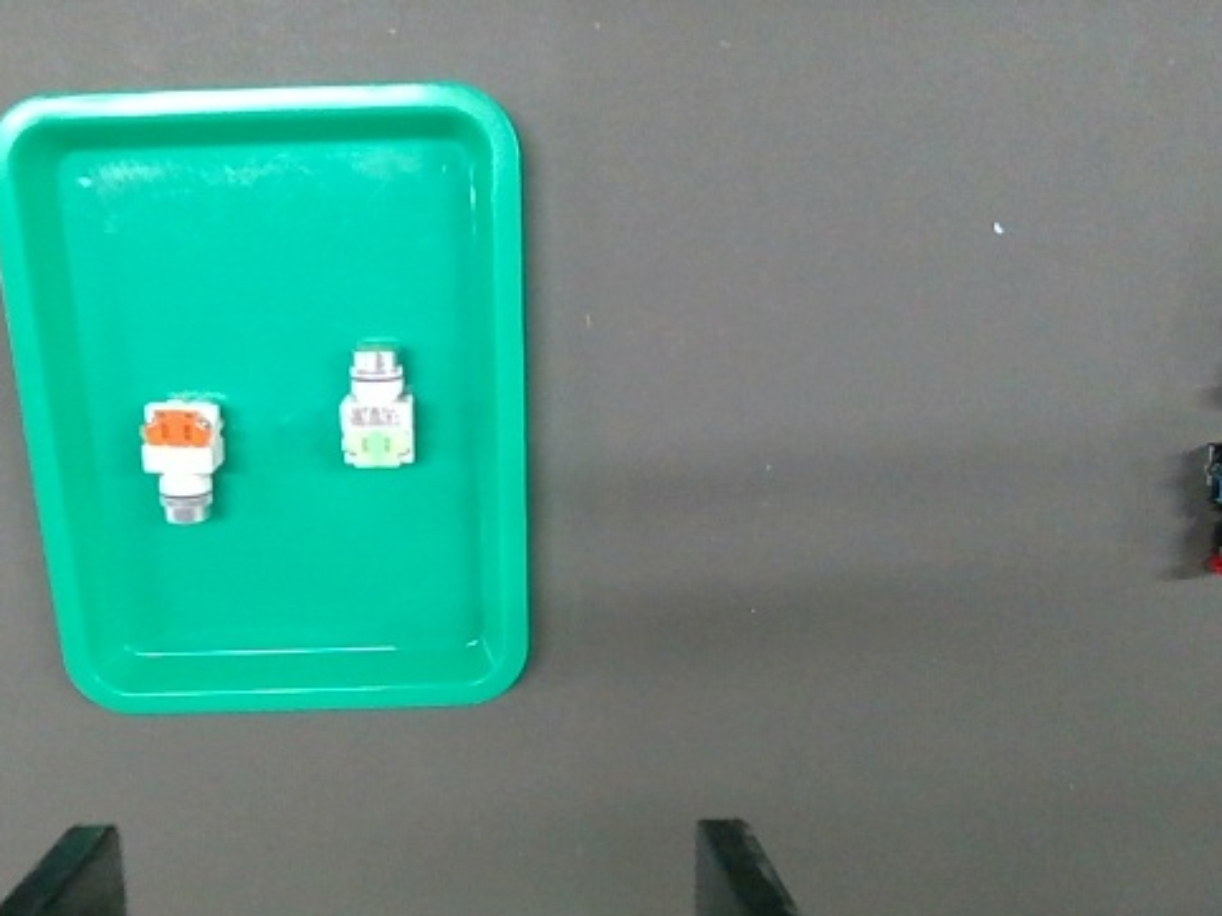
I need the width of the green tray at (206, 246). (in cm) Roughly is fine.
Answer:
26
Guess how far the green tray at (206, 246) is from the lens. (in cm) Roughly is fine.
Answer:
52
